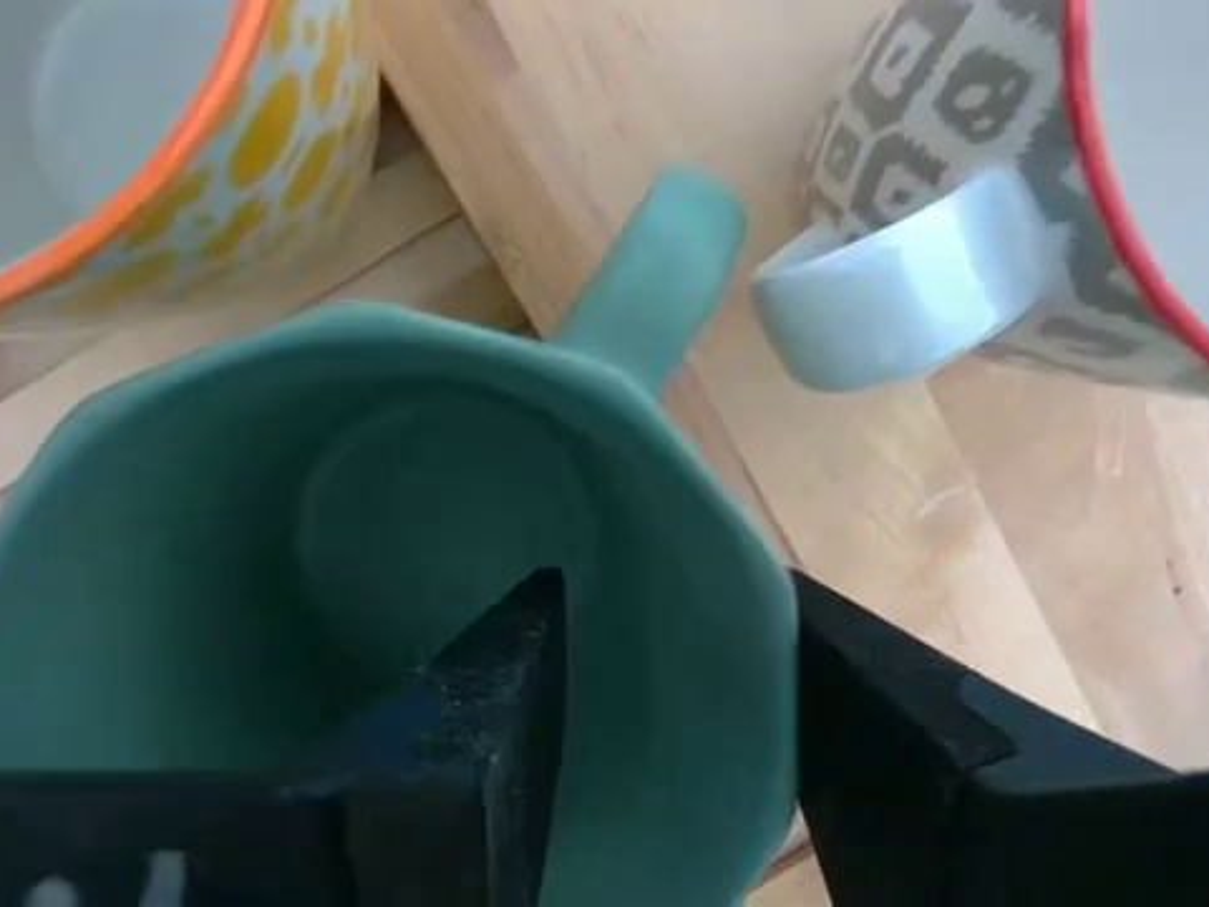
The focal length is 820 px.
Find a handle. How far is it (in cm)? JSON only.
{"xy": [641, 265], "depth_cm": 9.9}
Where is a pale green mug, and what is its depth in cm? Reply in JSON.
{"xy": [323, 527], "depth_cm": 16.2}
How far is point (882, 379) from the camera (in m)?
0.10
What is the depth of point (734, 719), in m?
0.10
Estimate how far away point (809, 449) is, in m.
0.19
